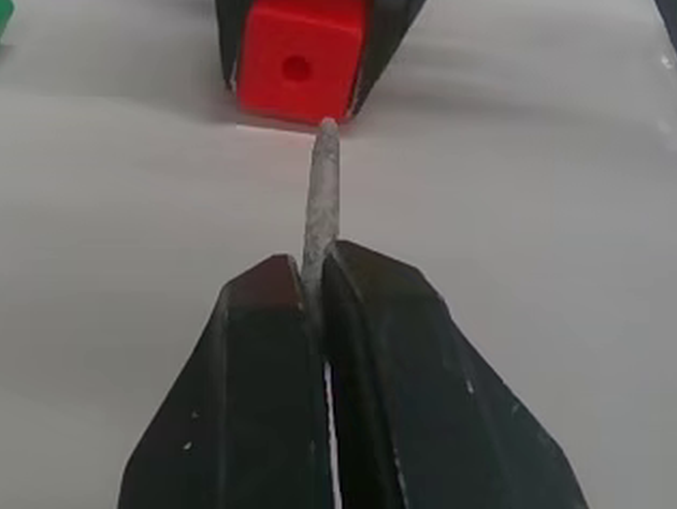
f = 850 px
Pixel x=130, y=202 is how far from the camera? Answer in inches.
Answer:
About 7.7 in
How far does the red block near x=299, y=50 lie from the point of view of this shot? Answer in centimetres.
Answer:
About 21.0 cm
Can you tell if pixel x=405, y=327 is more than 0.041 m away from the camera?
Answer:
Yes
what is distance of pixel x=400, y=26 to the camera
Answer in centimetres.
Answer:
About 21.0 cm
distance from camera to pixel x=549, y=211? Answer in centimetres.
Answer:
About 20.9 cm
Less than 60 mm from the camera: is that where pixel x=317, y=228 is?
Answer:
No
